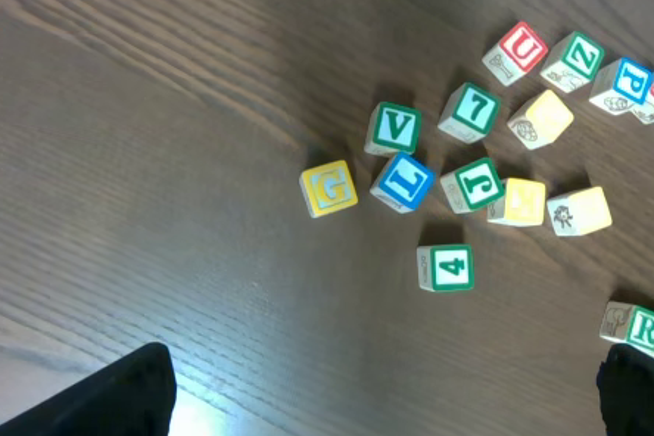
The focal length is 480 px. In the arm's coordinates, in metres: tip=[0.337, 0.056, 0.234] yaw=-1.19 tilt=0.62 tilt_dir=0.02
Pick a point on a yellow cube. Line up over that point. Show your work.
Yellow cube: at (516, 209)
Where the gripper would land: (296, 291)
Offset right in the image ≈ 0.149 m
Offset up in the image ≈ 0.058 m
Image right, in the arm's axes = (cos(yaw), sin(yaw)) = (cos(-1.19), sin(-1.19)) = (0.372, -0.928)
Image up, in the arm's axes = (-sin(yaw), cos(yaw)) = (0.928, 0.372)
Move = offset right * image right + offset up * image up = 0.149 * (0.372, -0.928) + 0.058 * (0.928, 0.372) = (0.109, -0.117) m
New position = tip + move = (0.337, 0.056) + (0.109, -0.117) = (0.446, -0.061) m
Length of the move = sqrt(0.109^2 + (-0.117)^2) = 0.160 m
Lined up before the move (within 0.02 m)? 0.160 >= 0.02, so no
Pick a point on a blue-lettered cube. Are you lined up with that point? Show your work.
Blue-lettered cube: at (404, 181)
Where the gripper would land: (296, 291)
Offset right in the image ≈ 0.067 m
Offset up in the image ≈ 0.074 m
Image right, in the arm's axes = (cos(yaw), sin(yaw)) = (cos(-1.19), sin(-1.19)) = (0.372, -0.928)
Image up, in the arm's axes = (-sin(yaw), cos(yaw)) = (0.928, 0.372)
Move = offset right * image right + offset up * image up = 0.067 * (0.372, -0.928) + 0.074 * (0.928, 0.372) = (0.094, -0.035) m
New position = tip + move = (0.337, 0.056) + (0.094, -0.035) = (0.431, 0.021) m
Length of the move = sqrt(0.094^2 + (-0.035)^2) = 0.100 m
Lined up (within 0.02 m)? 0.100 >= 0.02, so no
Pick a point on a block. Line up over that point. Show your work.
Block: at (542, 120)
Where the gripper would land: (296, 291)
Offset right in the image ≈ 0.171 m
Offset up in the image ≈ 0.124 m
Image right, in the arm's axes = (cos(yaw), sin(yaw)) = (cos(-1.19), sin(-1.19)) = (0.372, -0.928)
Image up, in the arm's axes = (-sin(yaw), cos(yaw)) = (0.928, 0.372)
Move = offset right * image right + offset up * image up = 0.171 * (0.372, -0.928) + 0.124 * (0.928, 0.372) = (0.179, -0.113) m
New position = tip + move = (0.337, 0.056) + (0.179, -0.113) = (0.516, -0.057) m
Length of the move = sqrt(0.179^2 + (-0.113)^2) = 0.212 m
Lined up before the move (within 0.02 m)? 0.212 >= 0.02, so no
